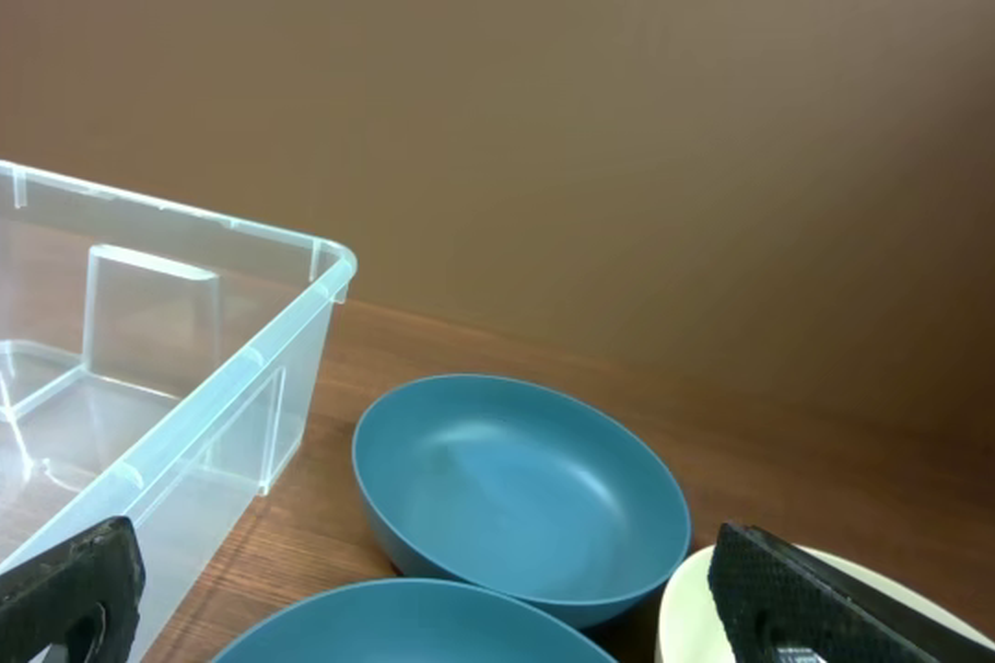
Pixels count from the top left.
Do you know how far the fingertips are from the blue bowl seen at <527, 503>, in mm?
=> 318 mm
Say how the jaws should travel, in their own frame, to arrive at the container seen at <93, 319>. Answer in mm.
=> Left: 241 mm / down: 91 mm / forward: 298 mm
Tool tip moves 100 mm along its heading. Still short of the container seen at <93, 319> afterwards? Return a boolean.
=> True
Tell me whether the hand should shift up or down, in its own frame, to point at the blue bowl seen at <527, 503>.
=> Down
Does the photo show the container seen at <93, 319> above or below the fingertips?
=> Above
